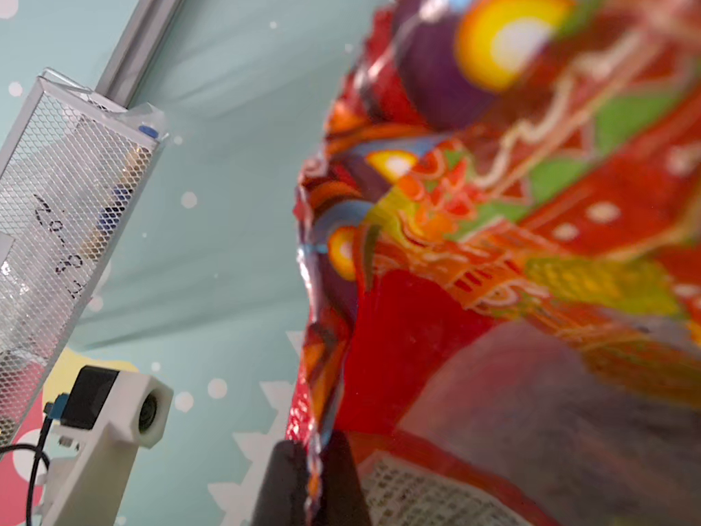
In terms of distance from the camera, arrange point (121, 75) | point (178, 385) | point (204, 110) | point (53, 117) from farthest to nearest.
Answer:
point (178, 385) > point (204, 110) > point (121, 75) > point (53, 117)

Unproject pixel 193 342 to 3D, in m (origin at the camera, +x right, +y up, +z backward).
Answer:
(-0.172, -0.078, -0.495)

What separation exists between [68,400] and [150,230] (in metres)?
0.247

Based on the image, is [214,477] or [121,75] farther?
[214,477]

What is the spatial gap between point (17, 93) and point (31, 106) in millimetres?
204

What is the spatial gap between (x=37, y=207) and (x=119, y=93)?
0.543 feet

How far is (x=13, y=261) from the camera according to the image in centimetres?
29.5

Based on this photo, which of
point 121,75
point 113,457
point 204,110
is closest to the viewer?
point 113,457

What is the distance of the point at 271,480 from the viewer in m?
0.086

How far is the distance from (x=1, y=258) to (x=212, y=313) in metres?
0.226

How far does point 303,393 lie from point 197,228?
420 mm

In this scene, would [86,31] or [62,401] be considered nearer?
[62,401]

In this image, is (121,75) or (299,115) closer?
(121,75)

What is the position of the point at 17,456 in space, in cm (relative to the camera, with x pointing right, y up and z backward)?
(-35.6, -19.1, -48.1)

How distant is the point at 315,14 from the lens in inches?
18.13

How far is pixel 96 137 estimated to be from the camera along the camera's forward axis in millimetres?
298

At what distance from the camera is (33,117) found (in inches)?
10.95

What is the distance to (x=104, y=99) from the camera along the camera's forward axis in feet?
1.243

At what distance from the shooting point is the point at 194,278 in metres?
0.483

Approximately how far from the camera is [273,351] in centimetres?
51.5

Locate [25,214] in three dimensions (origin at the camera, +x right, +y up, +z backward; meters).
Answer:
(-0.221, 0.031, -0.292)

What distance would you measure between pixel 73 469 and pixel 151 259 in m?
0.272

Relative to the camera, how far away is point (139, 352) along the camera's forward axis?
0.485 metres
